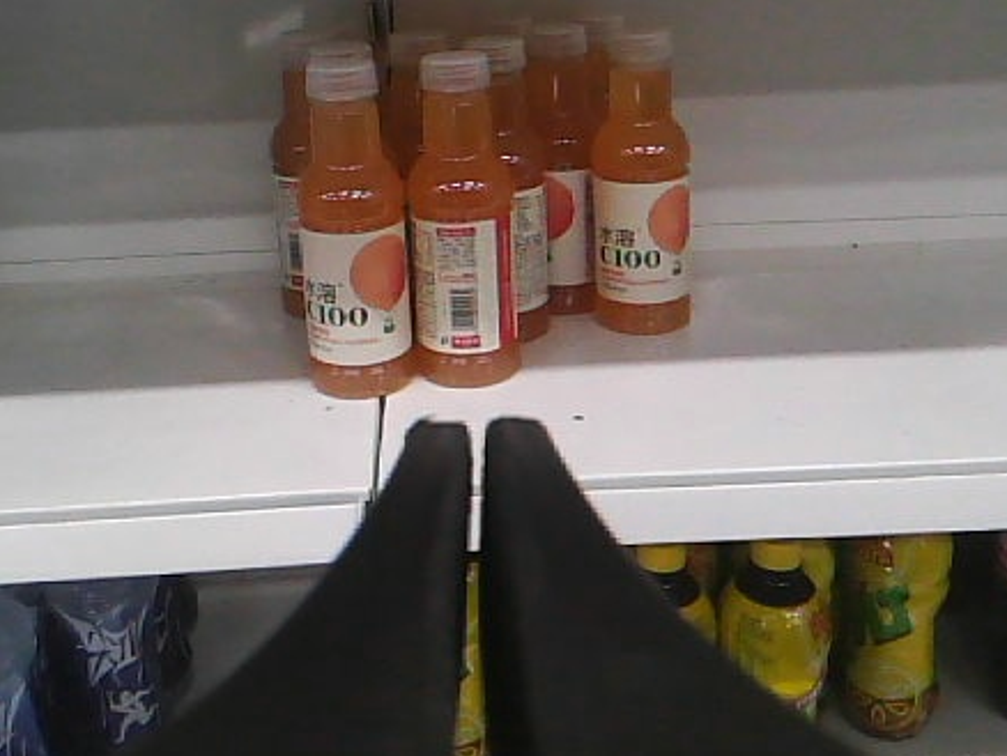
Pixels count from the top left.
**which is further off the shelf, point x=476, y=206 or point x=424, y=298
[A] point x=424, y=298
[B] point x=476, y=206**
[B]

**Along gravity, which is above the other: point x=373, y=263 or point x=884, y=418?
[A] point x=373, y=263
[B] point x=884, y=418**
[A]

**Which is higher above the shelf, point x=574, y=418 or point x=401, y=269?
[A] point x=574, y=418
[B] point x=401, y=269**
[B]

